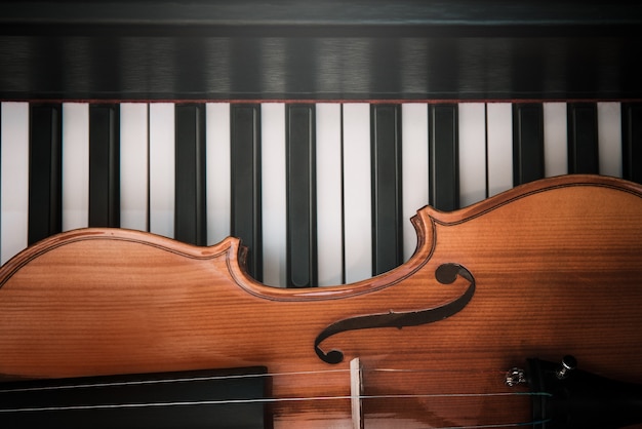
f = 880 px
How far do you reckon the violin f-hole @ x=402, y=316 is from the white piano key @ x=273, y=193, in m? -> Approximately 0.088 m.
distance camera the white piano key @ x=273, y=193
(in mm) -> Approximately 425 mm.
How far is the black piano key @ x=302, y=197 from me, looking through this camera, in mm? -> Approximately 423 mm.
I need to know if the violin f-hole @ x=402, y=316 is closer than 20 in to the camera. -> Yep.
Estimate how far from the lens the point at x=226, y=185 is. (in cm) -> Approximately 42.5 cm.
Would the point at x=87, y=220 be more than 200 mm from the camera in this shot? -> Yep.
